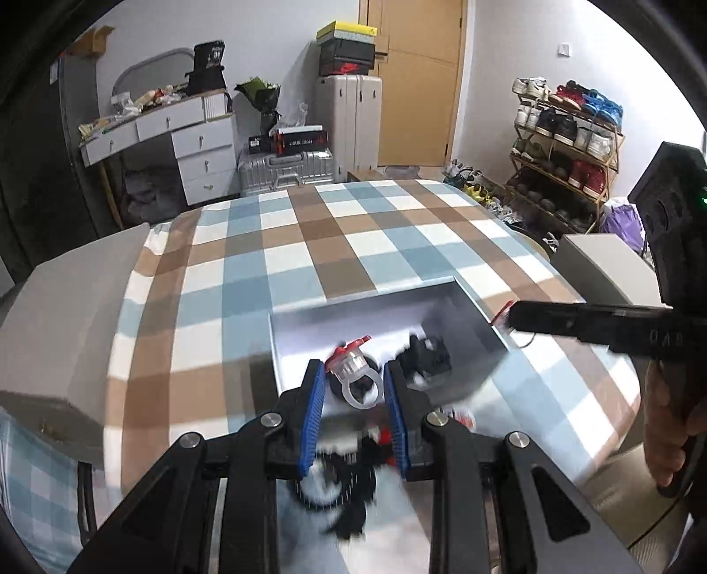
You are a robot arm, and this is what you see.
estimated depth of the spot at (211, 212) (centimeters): 47.5
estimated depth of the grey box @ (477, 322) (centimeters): 23.1
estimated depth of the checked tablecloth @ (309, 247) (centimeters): 39.3
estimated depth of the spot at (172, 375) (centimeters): 23.0
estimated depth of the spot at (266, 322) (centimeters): 28.8
